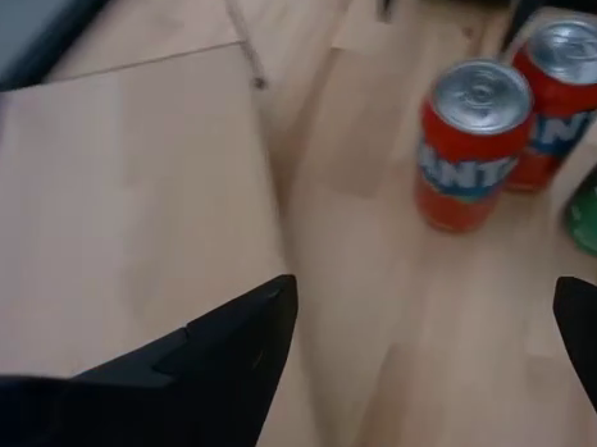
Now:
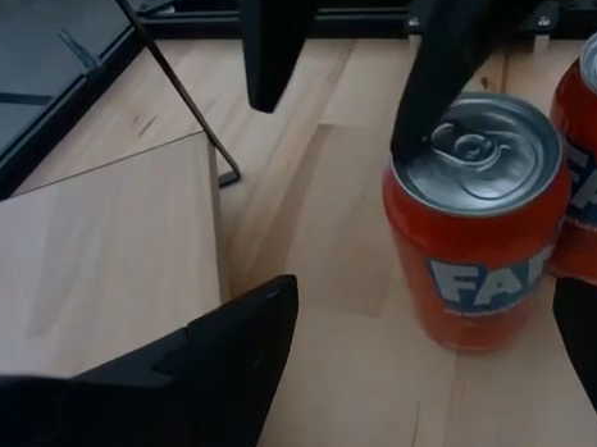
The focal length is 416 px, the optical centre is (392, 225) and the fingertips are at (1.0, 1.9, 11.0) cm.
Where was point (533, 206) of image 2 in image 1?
[508, 135]
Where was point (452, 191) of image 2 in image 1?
[465, 118]
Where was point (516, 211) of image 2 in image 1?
[498, 136]
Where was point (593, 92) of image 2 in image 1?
[533, 62]
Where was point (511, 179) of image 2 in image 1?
[498, 116]
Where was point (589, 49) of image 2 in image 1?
[536, 32]
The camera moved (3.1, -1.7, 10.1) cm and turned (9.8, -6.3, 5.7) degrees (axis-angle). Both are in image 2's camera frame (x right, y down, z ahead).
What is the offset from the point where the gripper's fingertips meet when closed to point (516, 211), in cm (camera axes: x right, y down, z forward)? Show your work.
In image 1: (498, 136)
Lens distortion: too large to triangulate
Depth ≈ 12.3 cm
Right of the camera = (x - centre x) · depth / focal length = (516 - 392) · 12.3 / 416 = 3.7 cm
Down from the camera = (y - centre y) · depth / focal length = (211 - 225) · 12.3 / 416 = -0.4 cm
Offset = (right, down, depth) - fingertips = (3.7, -0.4, 12.3) - (1.0, 1.9, 11.0) = (2.7, -2.3, 1.3) cm
Would closing now pinch that exact spot? no
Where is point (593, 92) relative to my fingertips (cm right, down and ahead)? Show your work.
In image 1: (533, 62)
Lens distortion: small
Corrected for the turn = (533, 62) rotated by (-9.8, 6.3, -5.7) degrees = (563, 120)
Parallax in x = 563 - 593 = -30 px
Pixels from centre = 563 - 392 = 171 px
Depth = (focal length · move right - pixels from centre · move ahead) / parallax = (416 · 3.1 - 171 · 10.1) / (-30) = (1289.6 - 1727.1) / (-30) = -437.5 / (-30) = 14.6 cm
Right of the camera = (x - centre x) · depth / focal length = (593 - 392) · 14.6 / 416 = 7.1 cm
Down from the camera = (y - centre y) · depth / focal length = (92 - 225) · 14.6 / 416 = -4.7 cm
Offset = (right, down, depth) - fingertips = (7.1, -4.7, 14.6) - (1.0, 1.9, 11.0) = (6.1, -6.6, 3.6) cm
Would closing now pinch that exact spot? no
